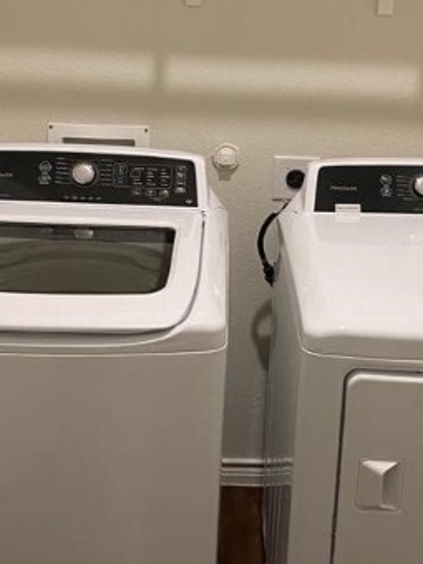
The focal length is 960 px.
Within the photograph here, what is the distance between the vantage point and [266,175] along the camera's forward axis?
2271 millimetres

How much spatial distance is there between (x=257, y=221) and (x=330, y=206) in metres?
0.32

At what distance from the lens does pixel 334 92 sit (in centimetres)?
221

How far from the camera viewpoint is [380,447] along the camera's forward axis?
63.8 inches

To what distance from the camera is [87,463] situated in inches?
64.2

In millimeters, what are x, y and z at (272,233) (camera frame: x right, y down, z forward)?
(150, -119, 2321)

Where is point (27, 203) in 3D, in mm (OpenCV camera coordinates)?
(-377, -164, 1996)

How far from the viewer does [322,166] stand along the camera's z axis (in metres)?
2.04

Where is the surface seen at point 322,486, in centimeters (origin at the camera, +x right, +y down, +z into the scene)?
(19, 35, 167)

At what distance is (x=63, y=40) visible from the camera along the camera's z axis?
85.9 inches

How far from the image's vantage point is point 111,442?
63.6 inches

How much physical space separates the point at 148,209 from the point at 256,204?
0.40 metres

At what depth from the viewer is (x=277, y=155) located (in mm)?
2249

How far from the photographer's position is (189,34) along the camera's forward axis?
217 cm

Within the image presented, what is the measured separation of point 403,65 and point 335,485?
103 centimetres

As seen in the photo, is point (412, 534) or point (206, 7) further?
point (206, 7)

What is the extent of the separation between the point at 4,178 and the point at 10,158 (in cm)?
4

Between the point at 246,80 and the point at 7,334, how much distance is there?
3.11ft

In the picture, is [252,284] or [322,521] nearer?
[322,521]

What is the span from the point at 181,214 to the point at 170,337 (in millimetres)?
478

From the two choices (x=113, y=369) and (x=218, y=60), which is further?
(x=218, y=60)
